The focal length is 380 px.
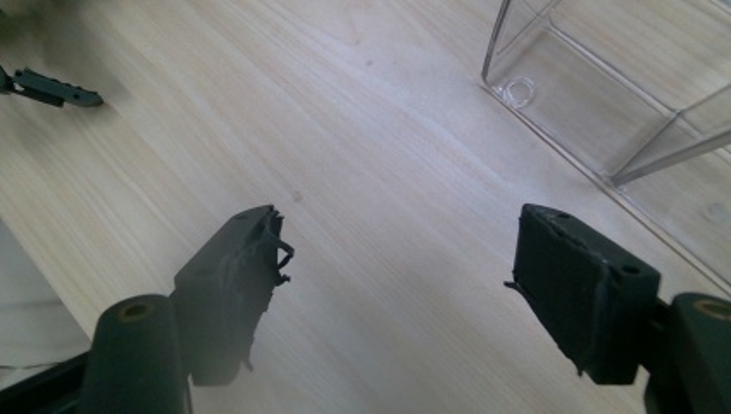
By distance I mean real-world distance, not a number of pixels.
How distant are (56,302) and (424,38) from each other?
36.8 cm

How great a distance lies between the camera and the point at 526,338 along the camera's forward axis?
0.179 meters

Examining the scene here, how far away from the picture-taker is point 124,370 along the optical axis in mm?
52

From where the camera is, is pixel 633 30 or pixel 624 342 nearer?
pixel 624 342

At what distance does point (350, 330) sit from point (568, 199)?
127 millimetres

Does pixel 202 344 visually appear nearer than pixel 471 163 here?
Yes

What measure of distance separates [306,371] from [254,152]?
12.5 centimetres

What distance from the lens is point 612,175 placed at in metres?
0.179

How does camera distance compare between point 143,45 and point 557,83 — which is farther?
point 143,45

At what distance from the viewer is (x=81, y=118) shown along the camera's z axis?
245mm

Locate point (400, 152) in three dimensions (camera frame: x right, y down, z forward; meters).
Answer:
(0.019, -0.029, 0.201)

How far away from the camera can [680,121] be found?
17.6cm

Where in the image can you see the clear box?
[621,95]

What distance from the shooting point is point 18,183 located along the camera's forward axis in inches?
9.80

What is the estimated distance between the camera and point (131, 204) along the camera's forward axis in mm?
230

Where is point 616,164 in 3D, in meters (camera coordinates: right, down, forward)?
(0.121, -0.020, 0.179)

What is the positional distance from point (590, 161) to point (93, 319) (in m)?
0.292

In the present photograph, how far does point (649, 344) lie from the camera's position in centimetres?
6.7
